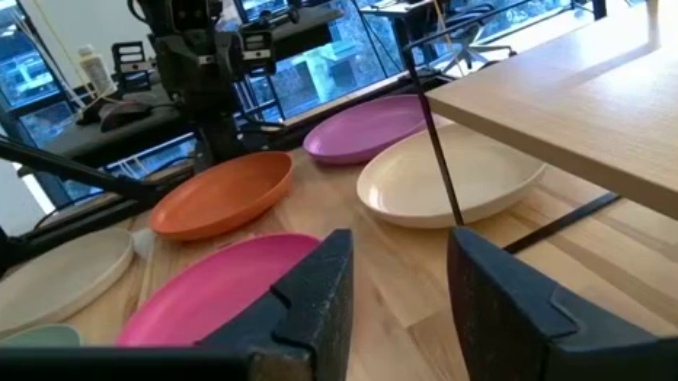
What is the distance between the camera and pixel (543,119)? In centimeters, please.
Close to 22.3 centimeters.

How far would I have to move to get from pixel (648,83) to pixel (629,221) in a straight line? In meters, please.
Best guess: 0.173 meters.

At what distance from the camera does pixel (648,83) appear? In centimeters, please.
Its depth is about 22.0 centimeters.

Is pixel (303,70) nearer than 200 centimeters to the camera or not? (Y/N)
N

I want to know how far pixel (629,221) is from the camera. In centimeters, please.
Roughly 35.7 centimeters from the viewpoint.

